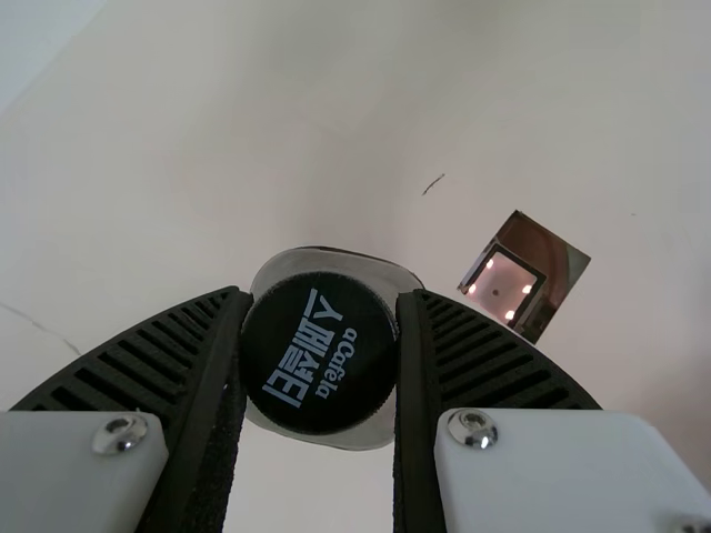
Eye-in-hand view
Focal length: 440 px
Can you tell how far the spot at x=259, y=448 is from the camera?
About 27.5 centimeters.

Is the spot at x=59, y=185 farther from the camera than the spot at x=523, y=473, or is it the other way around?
The spot at x=59, y=185.

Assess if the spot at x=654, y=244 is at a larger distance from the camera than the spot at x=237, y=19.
No.

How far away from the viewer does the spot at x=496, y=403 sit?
About 8.2 centimeters.

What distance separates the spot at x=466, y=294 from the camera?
About 28.8 centimeters.

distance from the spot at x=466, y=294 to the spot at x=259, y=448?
About 16.6 centimeters.

